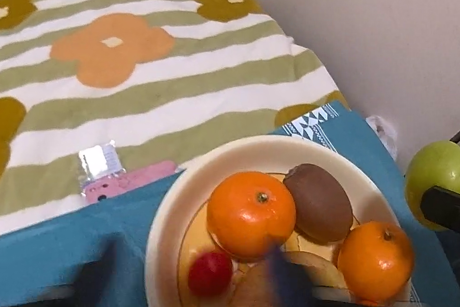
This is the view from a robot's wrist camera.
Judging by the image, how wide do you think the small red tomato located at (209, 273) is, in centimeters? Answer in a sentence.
From the image, the width of the small red tomato located at (209, 273) is estimated at 2.8 centimeters.

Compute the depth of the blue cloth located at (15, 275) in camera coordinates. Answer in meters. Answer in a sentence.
From the viewpoint of this photo, the blue cloth located at (15, 275) is 0.161 meters away.

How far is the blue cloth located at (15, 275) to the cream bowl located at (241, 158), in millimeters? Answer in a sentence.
A string stretched from the blue cloth located at (15, 275) to the cream bowl located at (241, 158) would measure 191 millimeters.

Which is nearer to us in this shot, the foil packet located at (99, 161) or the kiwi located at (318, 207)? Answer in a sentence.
Depth-wise, of the foil packet located at (99, 161) and the kiwi located at (318, 207), the nearer is the kiwi.

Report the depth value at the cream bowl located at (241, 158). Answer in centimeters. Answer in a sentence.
From the viewpoint of this photo, the cream bowl located at (241, 158) is 20.4 centimeters away.

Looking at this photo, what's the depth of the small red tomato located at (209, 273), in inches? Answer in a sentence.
From the viewpoint of this photo, the small red tomato located at (209, 273) is 6.4 inches away.

